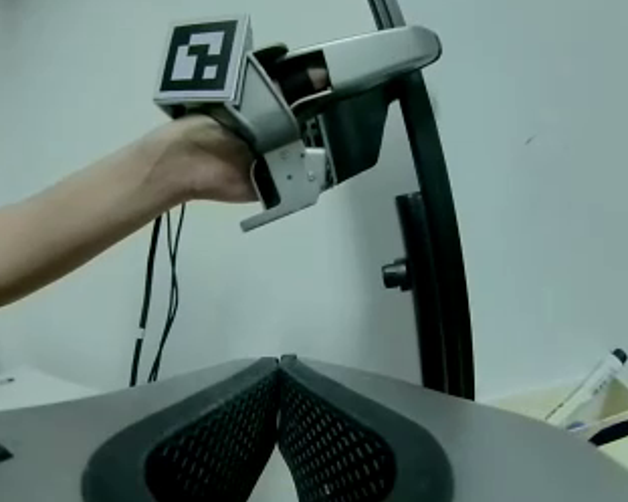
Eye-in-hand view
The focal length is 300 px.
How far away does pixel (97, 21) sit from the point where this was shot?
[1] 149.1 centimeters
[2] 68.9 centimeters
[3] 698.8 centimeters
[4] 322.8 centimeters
[2] 68.9 centimeters

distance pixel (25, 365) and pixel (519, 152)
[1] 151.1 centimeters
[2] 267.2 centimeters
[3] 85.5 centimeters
[1] 151.1 centimeters

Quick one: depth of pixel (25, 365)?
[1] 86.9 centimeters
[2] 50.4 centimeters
[1] 86.9 centimeters

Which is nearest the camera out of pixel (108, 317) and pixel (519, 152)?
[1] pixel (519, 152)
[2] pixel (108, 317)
[1] pixel (519, 152)

